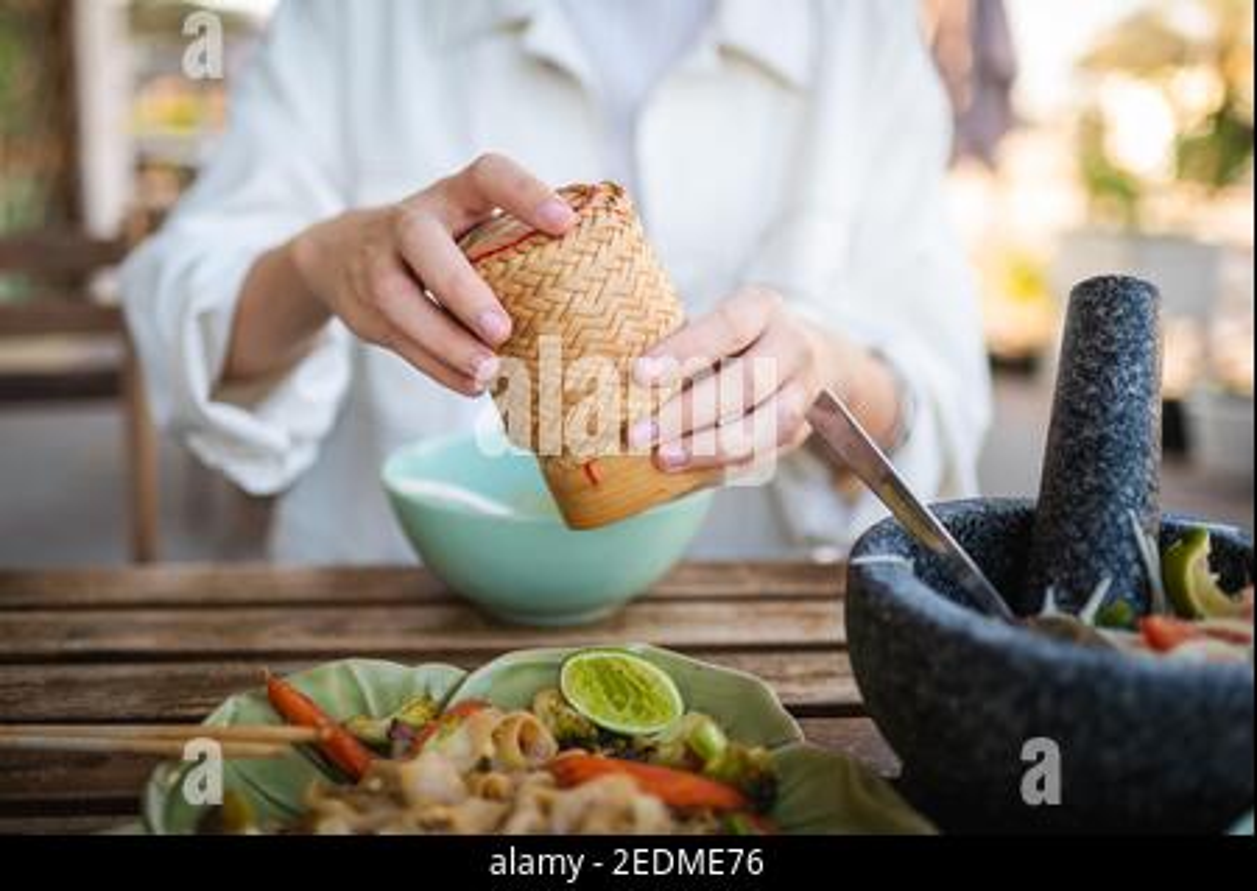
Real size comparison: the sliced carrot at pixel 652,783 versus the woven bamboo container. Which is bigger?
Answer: the woven bamboo container
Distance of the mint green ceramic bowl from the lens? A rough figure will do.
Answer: roughly 90 centimetres
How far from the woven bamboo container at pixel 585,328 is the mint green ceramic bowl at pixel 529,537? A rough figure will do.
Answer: roughly 19 centimetres
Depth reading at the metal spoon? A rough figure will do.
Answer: roughly 69 centimetres
